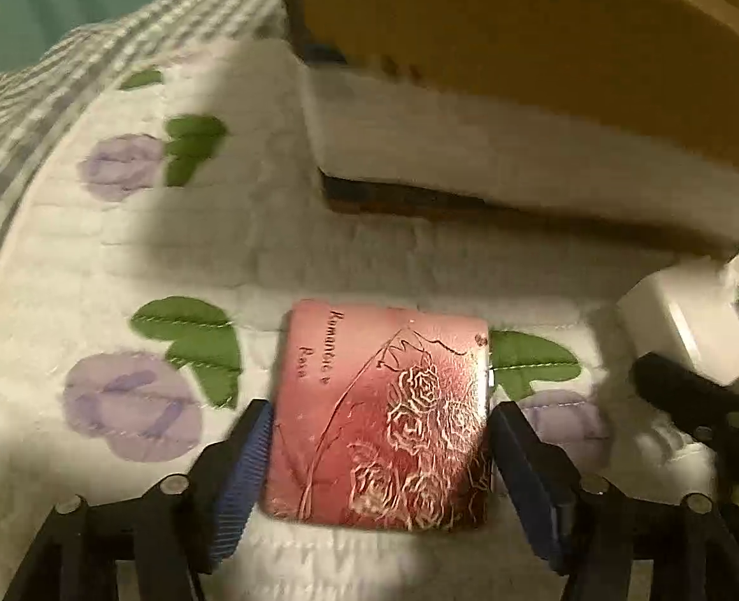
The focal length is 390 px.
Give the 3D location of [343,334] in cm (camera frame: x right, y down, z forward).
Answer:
(-0.8, 1.0, 11.5)

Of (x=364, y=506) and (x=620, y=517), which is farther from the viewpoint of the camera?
(x=364, y=506)

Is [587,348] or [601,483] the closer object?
[601,483]

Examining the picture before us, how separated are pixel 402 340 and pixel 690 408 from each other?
9.2 cm

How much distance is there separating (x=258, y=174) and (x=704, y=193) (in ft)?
0.603

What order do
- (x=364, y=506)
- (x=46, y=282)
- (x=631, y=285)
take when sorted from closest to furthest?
(x=364, y=506)
(x=46, y=282)
(x=631, y=285)

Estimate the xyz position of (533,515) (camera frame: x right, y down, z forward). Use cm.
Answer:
(3.7, 4.9, 7.4)

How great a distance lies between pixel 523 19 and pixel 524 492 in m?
0.111

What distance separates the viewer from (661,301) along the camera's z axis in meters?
0.113

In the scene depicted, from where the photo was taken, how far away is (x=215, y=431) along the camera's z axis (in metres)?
0.110

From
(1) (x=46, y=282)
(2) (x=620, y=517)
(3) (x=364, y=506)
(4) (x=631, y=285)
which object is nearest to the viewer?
(2) (x=620, y=517)

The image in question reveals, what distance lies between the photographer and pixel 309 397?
10.7 centimetres

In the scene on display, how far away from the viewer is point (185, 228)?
5.54 inches

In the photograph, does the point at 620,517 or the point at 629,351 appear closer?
the point at 620,517

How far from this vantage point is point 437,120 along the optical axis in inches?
4.04

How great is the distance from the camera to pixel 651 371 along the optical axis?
10.4 cm

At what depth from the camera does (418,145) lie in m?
0.114

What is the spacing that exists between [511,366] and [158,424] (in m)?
0.116

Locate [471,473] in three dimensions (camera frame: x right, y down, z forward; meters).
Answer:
(0.029, 0.049, 0.101)

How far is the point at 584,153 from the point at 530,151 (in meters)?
0.018

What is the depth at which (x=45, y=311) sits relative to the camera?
11.0cm

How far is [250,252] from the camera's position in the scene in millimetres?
141

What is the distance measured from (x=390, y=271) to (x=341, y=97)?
0.062m
